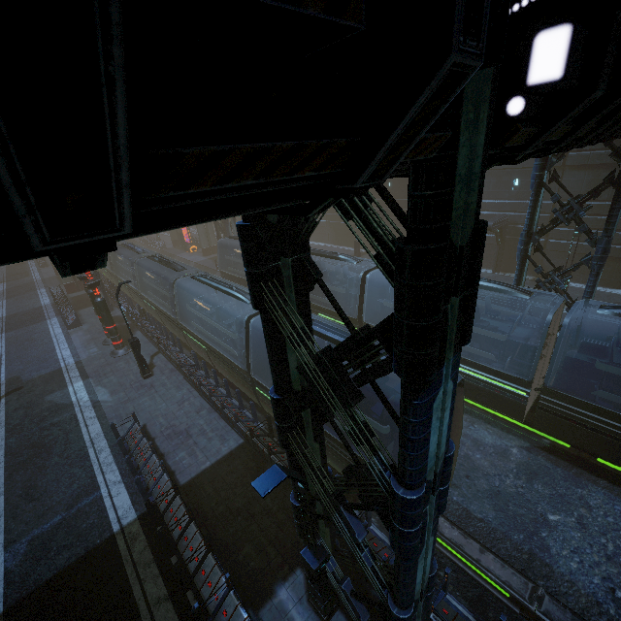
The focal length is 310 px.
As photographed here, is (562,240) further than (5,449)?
Yes

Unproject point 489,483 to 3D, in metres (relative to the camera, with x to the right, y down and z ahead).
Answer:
(6.69, 6.48, 11.61)

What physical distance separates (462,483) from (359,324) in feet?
28.4

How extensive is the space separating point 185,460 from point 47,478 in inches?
218

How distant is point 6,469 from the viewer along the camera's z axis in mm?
13047

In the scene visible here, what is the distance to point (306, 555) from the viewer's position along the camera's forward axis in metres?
6.92

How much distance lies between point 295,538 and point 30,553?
335 inches

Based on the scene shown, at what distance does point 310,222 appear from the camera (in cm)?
457

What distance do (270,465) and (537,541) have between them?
29.5 ft

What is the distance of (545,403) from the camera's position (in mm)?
11492

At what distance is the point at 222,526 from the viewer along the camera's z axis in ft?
33.1

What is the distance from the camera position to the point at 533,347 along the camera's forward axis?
1355 centimetres

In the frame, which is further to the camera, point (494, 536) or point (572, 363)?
point (572, 363)

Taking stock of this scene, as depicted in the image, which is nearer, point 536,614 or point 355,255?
point 536,614

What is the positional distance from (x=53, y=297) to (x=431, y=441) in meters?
36.7

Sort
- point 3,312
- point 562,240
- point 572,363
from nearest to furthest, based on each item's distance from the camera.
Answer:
point 572,363 < point 562,240 < point 3,312

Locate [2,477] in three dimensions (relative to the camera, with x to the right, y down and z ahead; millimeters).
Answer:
(-12565, 6827, 12664)

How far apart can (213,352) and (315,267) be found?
1319cm

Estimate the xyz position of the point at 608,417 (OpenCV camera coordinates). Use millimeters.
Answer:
(9797, 3521, 10195)

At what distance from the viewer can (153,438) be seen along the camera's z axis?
13805mm

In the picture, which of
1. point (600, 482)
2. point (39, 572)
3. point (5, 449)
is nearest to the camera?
point (39, 572)

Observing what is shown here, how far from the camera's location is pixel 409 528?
3926 mm

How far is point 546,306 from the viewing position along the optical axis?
21000mm
